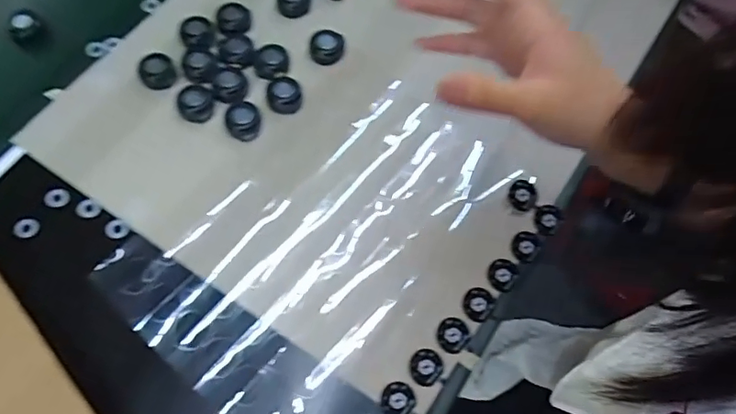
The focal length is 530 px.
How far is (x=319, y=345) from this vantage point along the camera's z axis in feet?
1.174

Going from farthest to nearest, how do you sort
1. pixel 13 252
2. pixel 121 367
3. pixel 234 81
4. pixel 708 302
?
pixel 234 81 → pixel 13 252 → pixel 121 367 → pixel 708 302

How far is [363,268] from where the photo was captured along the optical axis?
0.376 metres

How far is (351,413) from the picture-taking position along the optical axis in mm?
336

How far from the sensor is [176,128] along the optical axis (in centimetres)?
41.3

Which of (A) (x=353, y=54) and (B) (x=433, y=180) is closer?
(B) (x=433, y=180)

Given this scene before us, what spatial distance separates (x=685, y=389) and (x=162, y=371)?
296mm

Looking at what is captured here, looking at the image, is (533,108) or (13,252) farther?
(13,252)

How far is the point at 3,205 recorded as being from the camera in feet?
1.266

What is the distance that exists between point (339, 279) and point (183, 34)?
24.6cm

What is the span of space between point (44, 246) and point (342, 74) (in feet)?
0.856

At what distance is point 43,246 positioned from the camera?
1.235 ft

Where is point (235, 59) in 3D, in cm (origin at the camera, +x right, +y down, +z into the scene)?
(-10.9, -12.0, 44.3)

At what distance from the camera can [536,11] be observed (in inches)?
10.06

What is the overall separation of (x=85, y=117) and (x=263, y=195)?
15.3cm

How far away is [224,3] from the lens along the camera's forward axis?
1.533 ft

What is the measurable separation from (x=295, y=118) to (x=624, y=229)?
25.4 cm

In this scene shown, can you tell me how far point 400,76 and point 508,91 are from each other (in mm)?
199

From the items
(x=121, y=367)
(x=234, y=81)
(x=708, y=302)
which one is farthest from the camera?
(x=234, y=81)

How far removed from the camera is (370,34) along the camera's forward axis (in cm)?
46.3

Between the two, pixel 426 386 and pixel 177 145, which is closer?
pixel 426 386

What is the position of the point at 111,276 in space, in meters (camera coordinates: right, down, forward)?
(-0.177, 0.048, 0.365)

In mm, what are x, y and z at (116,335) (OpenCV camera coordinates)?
(-166, 85, 347)
